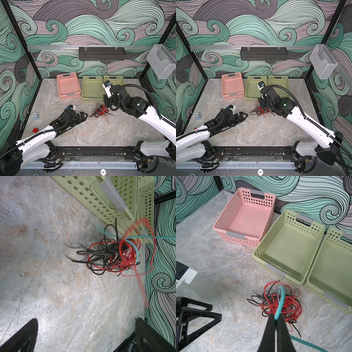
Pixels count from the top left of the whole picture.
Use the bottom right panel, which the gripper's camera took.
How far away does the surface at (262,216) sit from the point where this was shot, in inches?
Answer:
22.3 inches
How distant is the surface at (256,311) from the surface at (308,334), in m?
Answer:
0.199 metres
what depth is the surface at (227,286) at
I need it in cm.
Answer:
41.6 centimetres
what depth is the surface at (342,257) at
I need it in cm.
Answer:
43.4 centimetres
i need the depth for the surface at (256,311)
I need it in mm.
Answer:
371 millimetres
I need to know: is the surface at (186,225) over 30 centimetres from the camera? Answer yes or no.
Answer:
Yes
